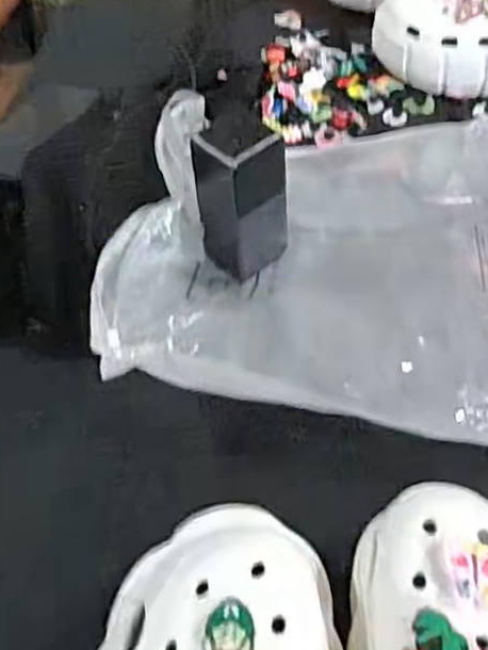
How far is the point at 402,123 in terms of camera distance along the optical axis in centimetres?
66.9

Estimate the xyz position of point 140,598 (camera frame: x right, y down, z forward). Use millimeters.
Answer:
(-48, 125, 379)

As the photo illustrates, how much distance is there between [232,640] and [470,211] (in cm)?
36.8

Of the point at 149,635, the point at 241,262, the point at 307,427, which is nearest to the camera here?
the point at 149,635

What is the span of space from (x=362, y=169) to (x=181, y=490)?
1.020ft

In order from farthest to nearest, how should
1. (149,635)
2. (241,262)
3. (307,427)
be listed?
(241,262) → (307,427) → (149,635)

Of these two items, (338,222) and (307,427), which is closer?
(307,427)

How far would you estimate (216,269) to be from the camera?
57.3 cm

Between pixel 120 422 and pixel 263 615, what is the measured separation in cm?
19.6

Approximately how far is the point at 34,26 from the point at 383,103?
32.28 inches

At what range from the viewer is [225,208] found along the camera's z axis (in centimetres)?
50.8

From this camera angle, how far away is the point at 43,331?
1.728 ft

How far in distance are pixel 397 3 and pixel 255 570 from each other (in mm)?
564

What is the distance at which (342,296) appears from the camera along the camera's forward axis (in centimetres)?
53.0

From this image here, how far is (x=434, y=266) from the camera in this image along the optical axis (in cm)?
53.5

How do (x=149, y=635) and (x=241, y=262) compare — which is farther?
(x=241, y=262)

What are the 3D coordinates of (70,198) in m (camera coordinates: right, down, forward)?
(-0.135, -0.101, 0.547)

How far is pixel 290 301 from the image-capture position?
1.760 feet

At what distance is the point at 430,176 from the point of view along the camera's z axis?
1.949 feet

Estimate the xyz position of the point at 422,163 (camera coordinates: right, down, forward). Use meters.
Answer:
(0.163, -0.146, 0.602)

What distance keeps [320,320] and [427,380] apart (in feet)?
0.298

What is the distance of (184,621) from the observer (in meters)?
0.360
